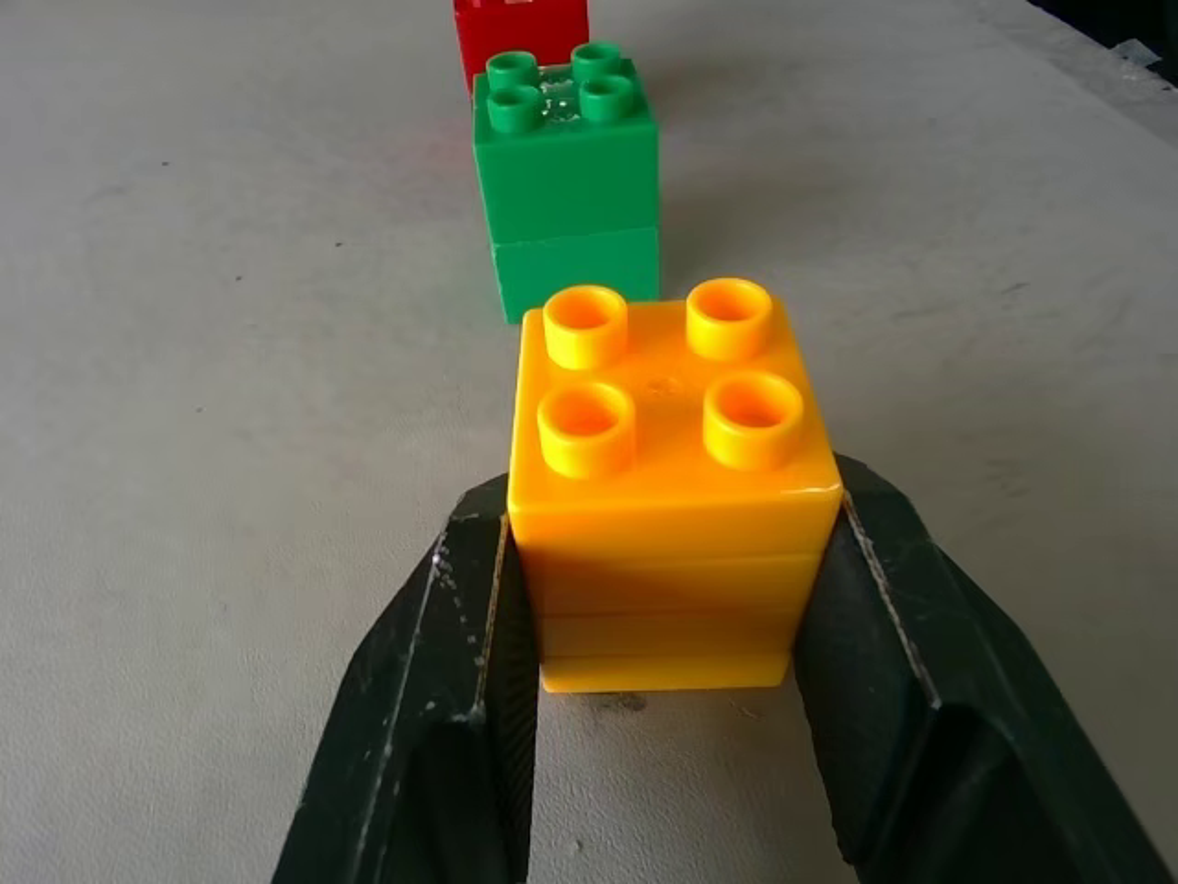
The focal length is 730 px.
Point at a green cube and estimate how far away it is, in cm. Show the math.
Pixel: (565, 133)
Endpoints: (475, 152), (656, 131)
Apparent span = √((656 - 475)² + (152 - 131)²) = 182 px
True span ≈ 3.0 cm
Depth = focal length × true span / apparent span = 730 × 3.0 / 182 = 12.0 cm
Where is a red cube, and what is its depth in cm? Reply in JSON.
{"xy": [545, 28], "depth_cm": 16.4}
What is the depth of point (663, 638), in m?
0.086
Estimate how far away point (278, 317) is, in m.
0.149
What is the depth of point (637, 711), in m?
0.080
